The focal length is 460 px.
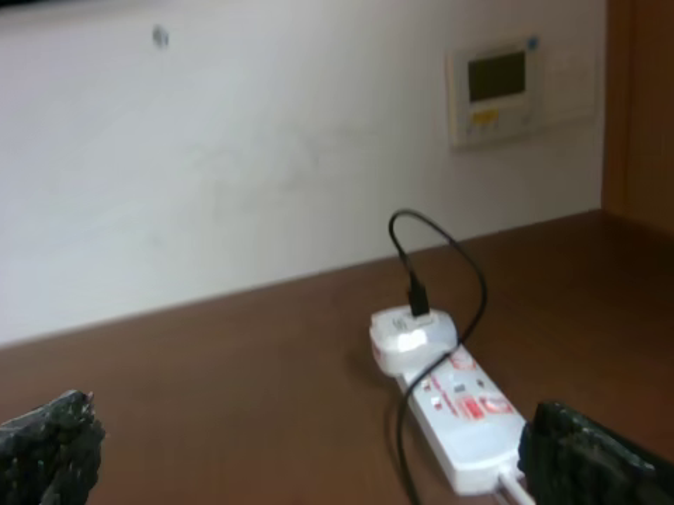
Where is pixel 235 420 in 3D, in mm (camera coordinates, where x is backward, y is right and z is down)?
(-396, -90, 147)

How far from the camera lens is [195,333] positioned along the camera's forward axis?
1.784 ft

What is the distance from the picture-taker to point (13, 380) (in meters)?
0.503

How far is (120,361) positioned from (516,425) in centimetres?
41.9

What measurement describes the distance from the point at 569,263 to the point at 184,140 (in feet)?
1.639

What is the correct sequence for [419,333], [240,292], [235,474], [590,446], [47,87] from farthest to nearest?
[240,292]
[47,87]
[419,333]
[235,474]
[590,446]

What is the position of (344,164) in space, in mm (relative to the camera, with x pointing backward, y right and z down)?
(-610, 10, -117)

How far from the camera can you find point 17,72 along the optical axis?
488 mm

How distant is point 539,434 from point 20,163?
24.14 inches

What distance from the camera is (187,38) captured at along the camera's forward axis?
0.516 m

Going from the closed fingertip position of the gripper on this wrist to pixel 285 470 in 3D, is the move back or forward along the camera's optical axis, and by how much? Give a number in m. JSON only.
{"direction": "forward", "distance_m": 0.242}

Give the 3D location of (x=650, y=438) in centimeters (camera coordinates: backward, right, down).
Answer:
(-32.3, 21.7, 12.9)

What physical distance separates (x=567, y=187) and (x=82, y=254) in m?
0.698

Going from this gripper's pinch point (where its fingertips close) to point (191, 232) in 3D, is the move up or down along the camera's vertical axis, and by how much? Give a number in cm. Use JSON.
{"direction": "up", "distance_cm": 6.1}

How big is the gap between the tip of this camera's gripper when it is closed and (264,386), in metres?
0.358

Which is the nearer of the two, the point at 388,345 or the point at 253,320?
the point at 388,345

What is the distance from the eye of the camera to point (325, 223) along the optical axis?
63.3 cm

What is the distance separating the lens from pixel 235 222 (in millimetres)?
604

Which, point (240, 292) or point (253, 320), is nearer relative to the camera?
point (253, 320)

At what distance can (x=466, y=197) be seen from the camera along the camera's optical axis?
2.193ft

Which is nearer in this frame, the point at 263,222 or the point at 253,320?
the point at 253,320

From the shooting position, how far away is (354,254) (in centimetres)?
65.9

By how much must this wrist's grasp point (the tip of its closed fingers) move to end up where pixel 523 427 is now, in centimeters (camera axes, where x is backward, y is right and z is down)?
(-22.1, 13.1, 8.5)

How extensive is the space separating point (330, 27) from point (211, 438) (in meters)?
0.471

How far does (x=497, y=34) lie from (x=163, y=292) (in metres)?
0.559

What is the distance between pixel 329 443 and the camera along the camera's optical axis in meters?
0.356

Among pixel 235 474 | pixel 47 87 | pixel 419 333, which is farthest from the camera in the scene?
pixel 47 87
